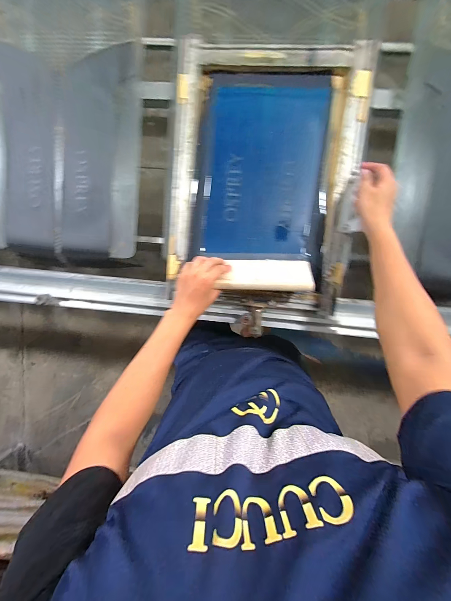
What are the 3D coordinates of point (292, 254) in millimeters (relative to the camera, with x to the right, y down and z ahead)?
(158, -108, 597)

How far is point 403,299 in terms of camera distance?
386 millimetres

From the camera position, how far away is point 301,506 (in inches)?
7.87

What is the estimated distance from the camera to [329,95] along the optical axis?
0.530 metres

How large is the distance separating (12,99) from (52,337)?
1.247 meters

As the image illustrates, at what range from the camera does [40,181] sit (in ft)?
2.033

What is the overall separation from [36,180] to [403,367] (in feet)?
2.798

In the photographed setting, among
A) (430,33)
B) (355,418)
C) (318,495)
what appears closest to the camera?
(318,495)

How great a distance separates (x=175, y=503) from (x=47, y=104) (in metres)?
0.818

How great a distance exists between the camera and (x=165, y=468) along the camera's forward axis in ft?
0.778

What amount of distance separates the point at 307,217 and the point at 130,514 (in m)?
0.589

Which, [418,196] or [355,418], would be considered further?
[355,418]

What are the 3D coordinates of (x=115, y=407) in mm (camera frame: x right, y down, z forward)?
(-160, 155, 366)

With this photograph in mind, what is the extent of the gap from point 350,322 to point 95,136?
0.747 meters

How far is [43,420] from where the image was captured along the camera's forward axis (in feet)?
4.950

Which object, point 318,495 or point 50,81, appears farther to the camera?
point 50,81

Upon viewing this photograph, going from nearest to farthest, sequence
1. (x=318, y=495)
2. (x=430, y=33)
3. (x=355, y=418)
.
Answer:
(x=318, y=495) → (x=430, y=33) → (x=355, y=418)

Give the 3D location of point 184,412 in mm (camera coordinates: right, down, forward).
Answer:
(-56, 153, 345)

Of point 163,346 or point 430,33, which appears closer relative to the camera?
point 163,346

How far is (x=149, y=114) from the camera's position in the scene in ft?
1.918

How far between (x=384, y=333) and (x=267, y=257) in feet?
0.991

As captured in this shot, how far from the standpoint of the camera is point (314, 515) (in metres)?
0.191

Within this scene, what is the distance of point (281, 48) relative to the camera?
1.700 ft
